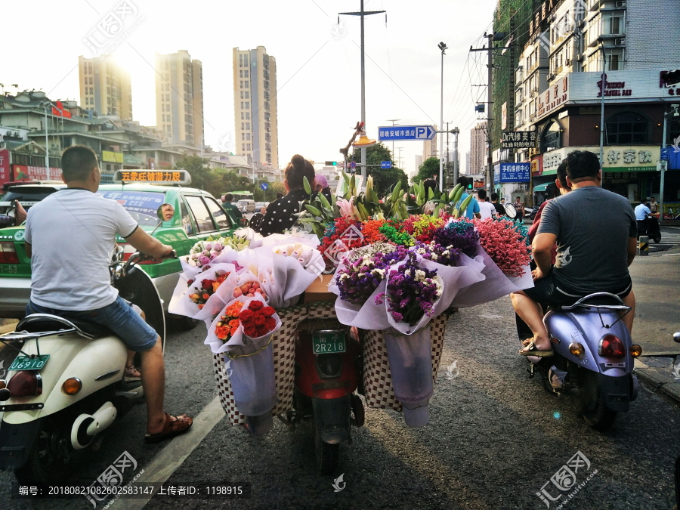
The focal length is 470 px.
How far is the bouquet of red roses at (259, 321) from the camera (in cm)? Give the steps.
Opposite edges: (257, 300), (257, 337)
Real size ≈ 16.1 cm
Size in pixels = 337 - 300 = 37 px
Distance from the camera = focal length * real size / size in pixels = 470 * 16.1 / 37 = 204.5 cm
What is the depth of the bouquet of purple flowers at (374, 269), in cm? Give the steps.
Opposite edges: (391, 243), (340, 299)
Real size ≈ 33.1 cm
Size in pixels = sqrt((391 - 340)^2 + (299 - 243)^2) = 76 px
Distance from the camera = focal length * real size / size in pixels = 470 * 33.1 / 76 = 204.7 cm
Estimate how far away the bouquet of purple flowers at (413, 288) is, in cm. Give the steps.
Opposite edges: (435, 269), (394, 320)
Real size ≈ 27.7 cm
Size in pixels = sqrt((435 - 394)^2 + (320 - 269)^2) = 65 px
Distance from the camera = focal length * real size / size in pixels = 470 * 27.7 / 65 = 200.3 cm
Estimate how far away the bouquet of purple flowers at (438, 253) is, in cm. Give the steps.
Opposite edges: (408, 247), (459, 261)
Real size ≈ 23.6 cm
Size in pixels = sqrt((459 - 408)^2 + (261 - 247)^2) = 53 px
Distance from the camera = focal length * real size / size in pixels = 470 * 23.6 / 53 = 209.3 cm
